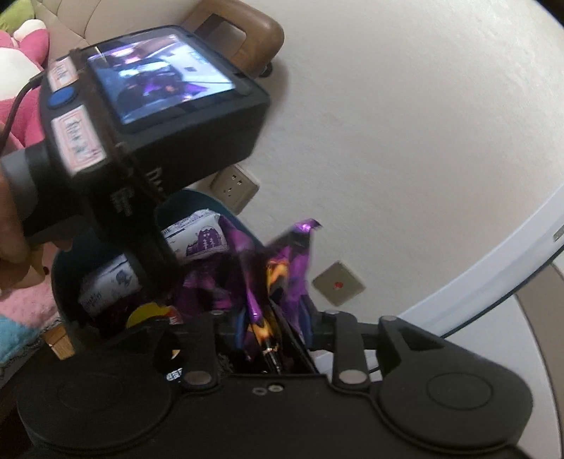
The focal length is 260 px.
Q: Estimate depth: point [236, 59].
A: 13.6 inches
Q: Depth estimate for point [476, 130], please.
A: 13.4 inches
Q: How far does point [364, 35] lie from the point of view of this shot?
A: 13.3 inches
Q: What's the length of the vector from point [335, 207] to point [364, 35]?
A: 13.5 inches
